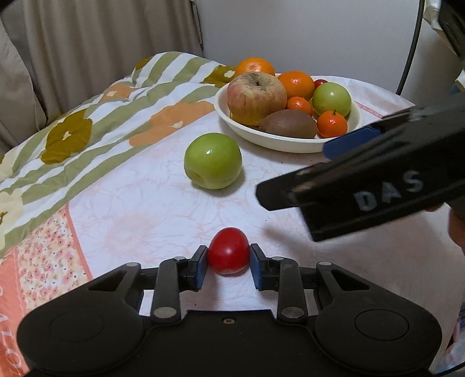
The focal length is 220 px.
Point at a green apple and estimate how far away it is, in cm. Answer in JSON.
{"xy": [212, 157], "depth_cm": 17.6}
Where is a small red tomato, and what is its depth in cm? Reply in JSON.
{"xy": [228, 249], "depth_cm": 13.9}
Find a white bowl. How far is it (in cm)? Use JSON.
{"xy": [272, 141], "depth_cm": 20.7}
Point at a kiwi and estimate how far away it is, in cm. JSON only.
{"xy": [289, 123], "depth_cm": 20.5}
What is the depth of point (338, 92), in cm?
23.1
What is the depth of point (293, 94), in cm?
25.8
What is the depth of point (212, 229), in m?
0.182
